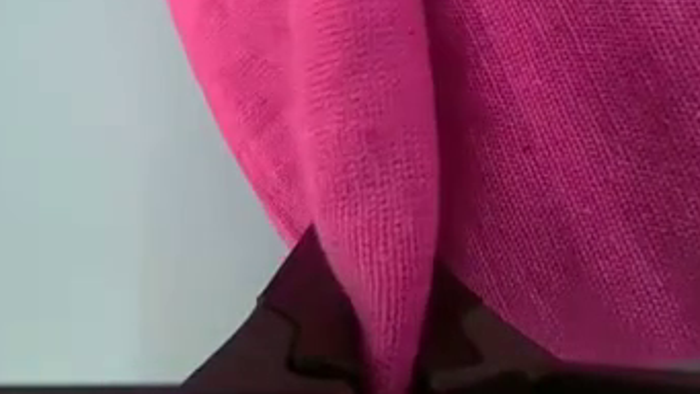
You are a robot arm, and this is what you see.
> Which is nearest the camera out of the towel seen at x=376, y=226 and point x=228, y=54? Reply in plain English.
Of point x=228, y=54 and the towel seen at x=376, y=226, the one nearer the lens is the towel seen at x=376, y=226.
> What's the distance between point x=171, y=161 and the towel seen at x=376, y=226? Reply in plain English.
The vector from point x=171, y=161 to the towel seen at x=376, y=226 has a length of 4.0in.
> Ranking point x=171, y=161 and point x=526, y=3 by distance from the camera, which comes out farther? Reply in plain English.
Between point x=171, y=161 and point x=526, y=3, the one lying at greater depth is point x=171, y=161.
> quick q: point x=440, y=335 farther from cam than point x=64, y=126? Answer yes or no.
no
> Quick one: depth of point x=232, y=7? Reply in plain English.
From the viewpoint of this photo, point x=232, y=7 is 5.0in away.
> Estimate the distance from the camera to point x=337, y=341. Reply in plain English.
Judging by eye, point x=337, y=341 is 2.7in from the camera.
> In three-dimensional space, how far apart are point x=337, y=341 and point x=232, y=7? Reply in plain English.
A string stretched from point x=337, y=341 to point x=232, y=7 would measure 3.2in.
